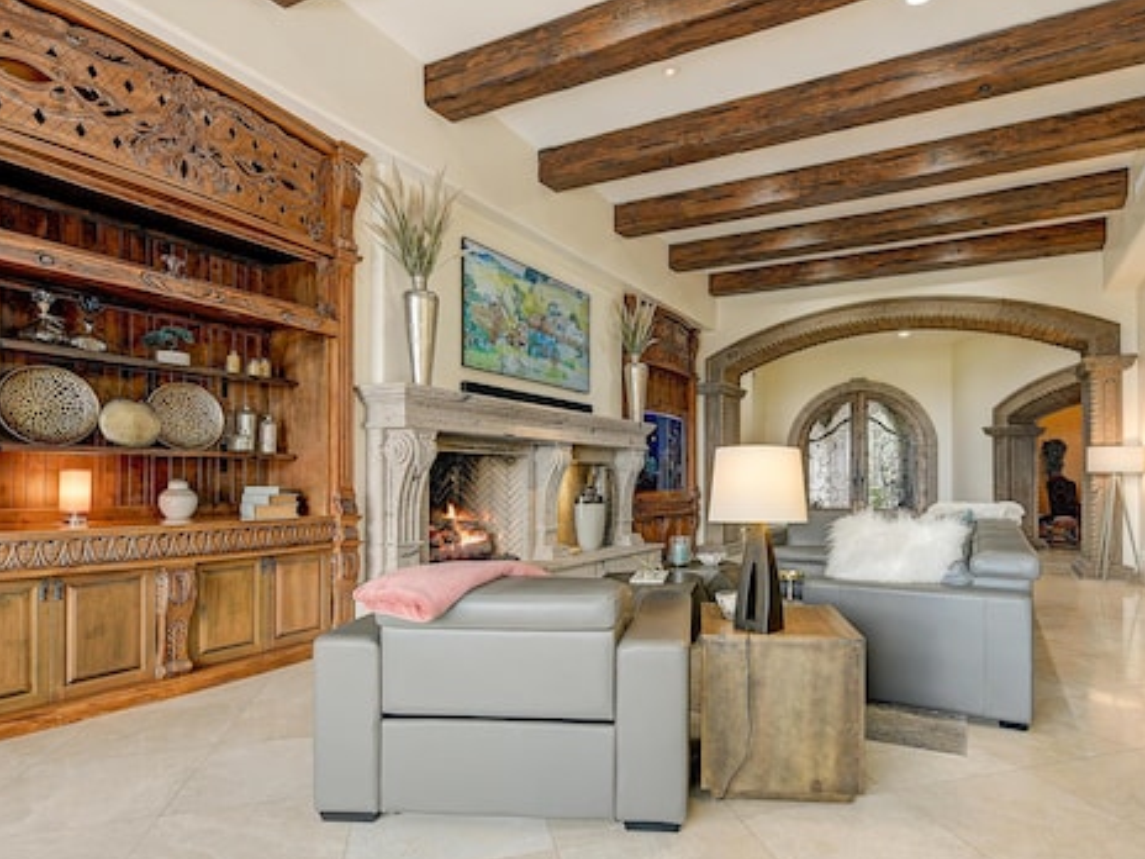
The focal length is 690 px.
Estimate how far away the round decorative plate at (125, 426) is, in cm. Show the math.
Edges: (97, 423), (159, 423)
True span ≈ 28.8 cm
Span in the image = 159 - 97 = 62 px
Distance from the camera = focal length * true span / span in the image = 690 * 28.8 / 62 = 320.5 cm
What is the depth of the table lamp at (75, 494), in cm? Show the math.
Edges: (75, 468), (75, 528)
True span ≈ 26.7 cm
Span in the image = 528 - 468 = 60 px
Distance from the camera = focal length * true span / span in the image = 690 * 26.7 / 60 = 307.1 cm
